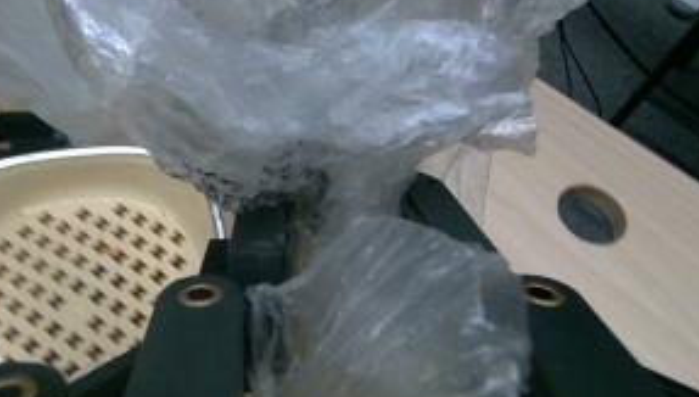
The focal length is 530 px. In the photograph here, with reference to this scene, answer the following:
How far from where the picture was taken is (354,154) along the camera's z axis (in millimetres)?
94

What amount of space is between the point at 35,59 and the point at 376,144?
0.735ft

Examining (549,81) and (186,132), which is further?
(549,81)

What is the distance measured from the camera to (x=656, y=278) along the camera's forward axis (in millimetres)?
393

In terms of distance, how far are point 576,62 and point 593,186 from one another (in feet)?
3.621

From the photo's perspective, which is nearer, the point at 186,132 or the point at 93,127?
the point at 186,132

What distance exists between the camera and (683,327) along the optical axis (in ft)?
1.238

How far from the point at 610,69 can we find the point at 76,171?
4.646 ft

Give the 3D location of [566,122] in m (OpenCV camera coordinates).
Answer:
(0.177, -0.063, 0.455)

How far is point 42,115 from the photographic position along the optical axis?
0.940 ft

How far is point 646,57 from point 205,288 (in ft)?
5.254

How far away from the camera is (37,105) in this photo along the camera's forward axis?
28.0cm

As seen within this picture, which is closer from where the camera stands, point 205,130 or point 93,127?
point 205,130

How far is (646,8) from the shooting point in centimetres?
152.5

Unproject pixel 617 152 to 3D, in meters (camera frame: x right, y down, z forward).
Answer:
(0.212, -0.038, 0.447)

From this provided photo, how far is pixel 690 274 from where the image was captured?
0.398 metres

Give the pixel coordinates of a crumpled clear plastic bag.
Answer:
(300,54)

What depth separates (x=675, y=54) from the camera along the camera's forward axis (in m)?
1.016
